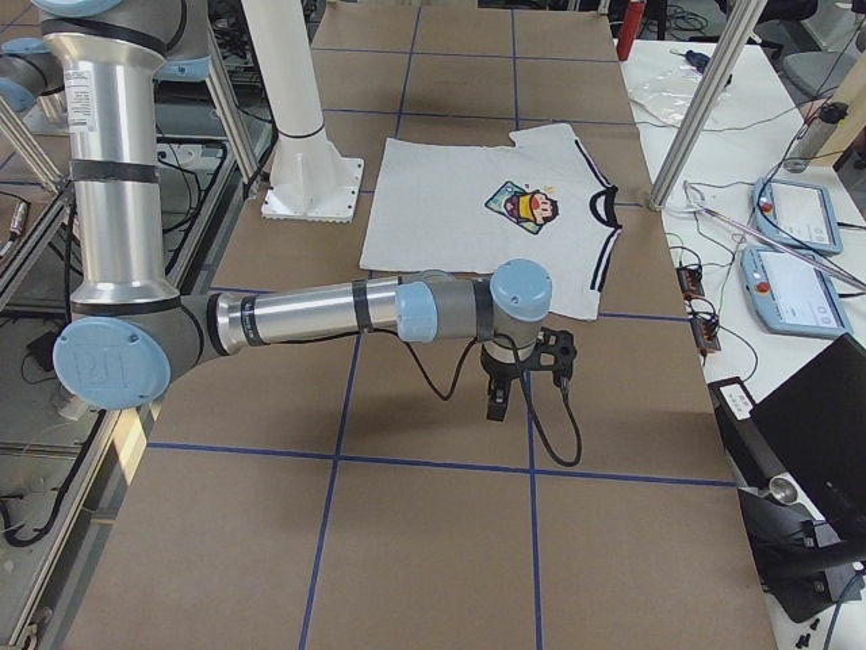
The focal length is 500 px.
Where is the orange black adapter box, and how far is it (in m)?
(689, 278), 1.383 m
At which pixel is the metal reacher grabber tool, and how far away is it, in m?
(694, 198), 1.620 m
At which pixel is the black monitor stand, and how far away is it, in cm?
(808, 570), 95.3 cm
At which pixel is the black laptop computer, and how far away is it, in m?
(811, 427), 0.880 m
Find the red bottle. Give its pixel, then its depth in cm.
(631, 22), 199.6 cm
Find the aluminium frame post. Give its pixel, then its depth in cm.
(735, 27), 102.5 cm
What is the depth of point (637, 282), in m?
1.291
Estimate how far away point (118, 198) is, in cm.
55.8
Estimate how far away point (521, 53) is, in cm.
195.5
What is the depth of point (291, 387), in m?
1.114
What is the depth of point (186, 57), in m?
0.656
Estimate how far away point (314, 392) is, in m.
1.106
